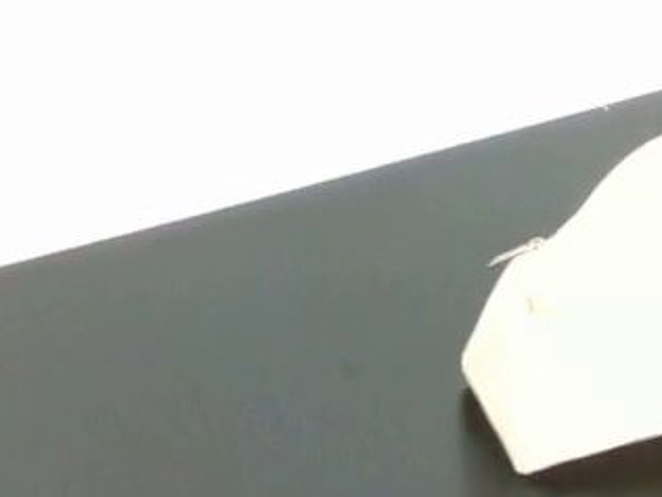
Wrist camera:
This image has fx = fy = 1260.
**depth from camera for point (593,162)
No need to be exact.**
676 millimetres

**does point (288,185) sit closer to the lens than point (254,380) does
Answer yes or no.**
no

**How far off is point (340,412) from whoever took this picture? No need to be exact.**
537 millimetres

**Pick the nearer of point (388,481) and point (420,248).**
point (388,481)

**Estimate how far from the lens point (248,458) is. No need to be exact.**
519 millimetres

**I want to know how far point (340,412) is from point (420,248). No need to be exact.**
115 millimetres

